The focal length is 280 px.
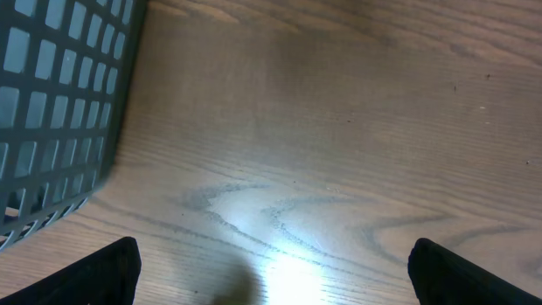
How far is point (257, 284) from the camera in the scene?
1.138 ft

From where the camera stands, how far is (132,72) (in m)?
0.342

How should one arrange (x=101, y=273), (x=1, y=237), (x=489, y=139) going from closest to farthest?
(x=101, y=273) < (x=1, y=237) < (x=489, y=139)

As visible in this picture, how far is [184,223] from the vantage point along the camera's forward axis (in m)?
0.348

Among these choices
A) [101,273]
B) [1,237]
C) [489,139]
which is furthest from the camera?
[489,139]

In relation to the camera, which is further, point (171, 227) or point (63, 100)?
point (171, 227)

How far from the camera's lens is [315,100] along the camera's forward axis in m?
0.330

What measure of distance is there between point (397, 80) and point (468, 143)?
109mm

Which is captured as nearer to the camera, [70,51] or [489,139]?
[70,51]

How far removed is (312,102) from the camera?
1.083 feet

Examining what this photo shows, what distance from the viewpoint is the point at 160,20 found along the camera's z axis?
0.336m

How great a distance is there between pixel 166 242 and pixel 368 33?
1.135ft

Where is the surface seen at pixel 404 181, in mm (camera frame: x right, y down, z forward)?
(155, 34, 328)

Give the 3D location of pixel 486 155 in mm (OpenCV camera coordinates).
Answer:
(247, 4, 321)

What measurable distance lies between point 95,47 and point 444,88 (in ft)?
1.180

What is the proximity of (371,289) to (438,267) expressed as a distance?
0.300 metres

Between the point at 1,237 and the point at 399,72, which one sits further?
the point at 399,72

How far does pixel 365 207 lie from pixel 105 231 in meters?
0.323

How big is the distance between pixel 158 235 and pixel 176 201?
4.9 centimetres

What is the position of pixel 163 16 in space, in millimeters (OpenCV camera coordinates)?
(-128, -162, 335)

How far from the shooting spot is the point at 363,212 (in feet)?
1.094

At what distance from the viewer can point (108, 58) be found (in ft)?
0.899

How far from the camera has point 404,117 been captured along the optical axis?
0.324 m
